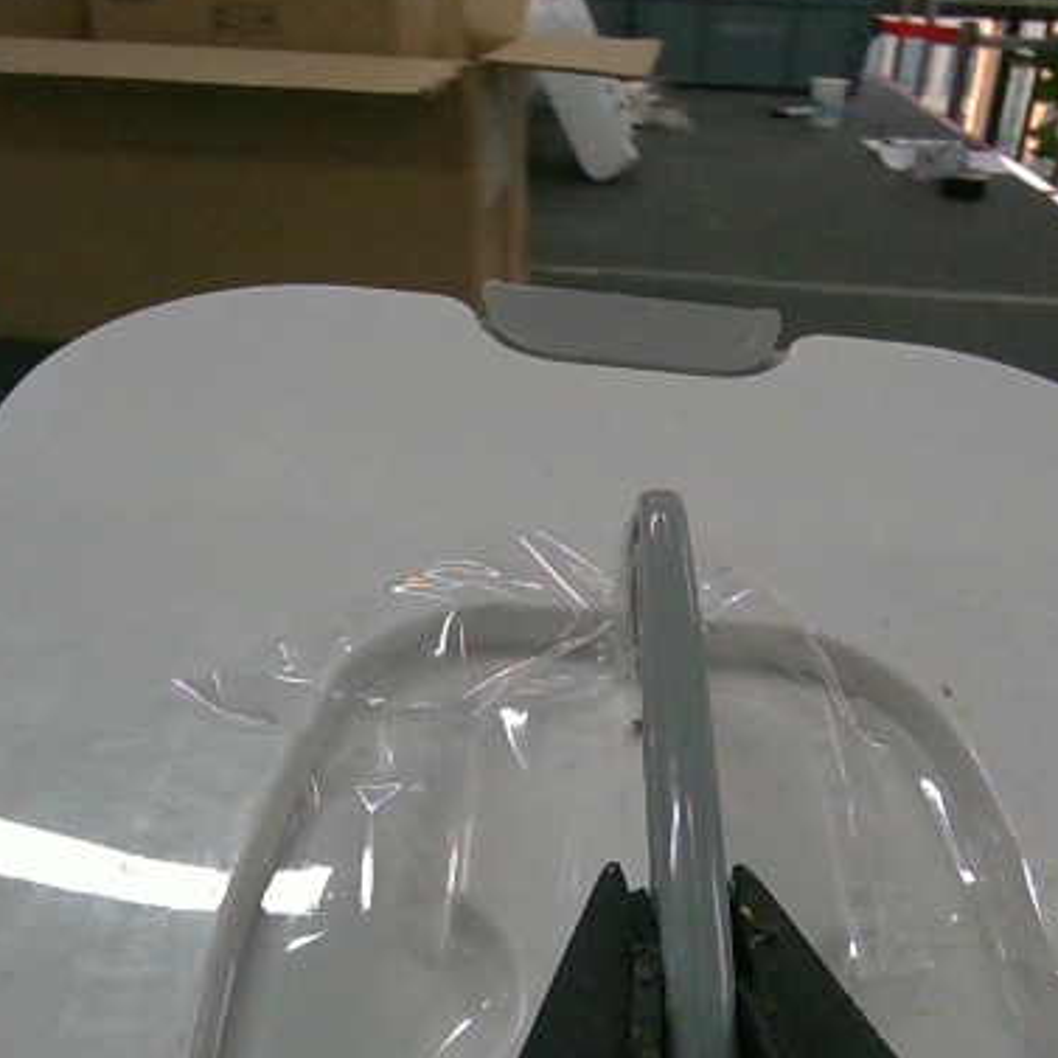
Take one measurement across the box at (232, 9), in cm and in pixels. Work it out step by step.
True size ≈ 30.0 cm
Opposite edges: (88, 9), (458, 9)
Size in the image = 458 − 88 = 370 px
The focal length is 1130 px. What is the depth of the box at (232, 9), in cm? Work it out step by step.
Distance from the camera = focal length × true size ÷ size in the image = 1130 × 30.0 ÷ 370 = 91.6 cm
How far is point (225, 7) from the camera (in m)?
0.872
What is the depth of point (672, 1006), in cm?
8.2
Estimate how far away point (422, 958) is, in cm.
13.1
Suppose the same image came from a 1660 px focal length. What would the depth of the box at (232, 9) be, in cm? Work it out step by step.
Distance from the camera = focal length × true size ÷ size in the image = 1660 × 30.0 ÷ 370 = 134.6 cm
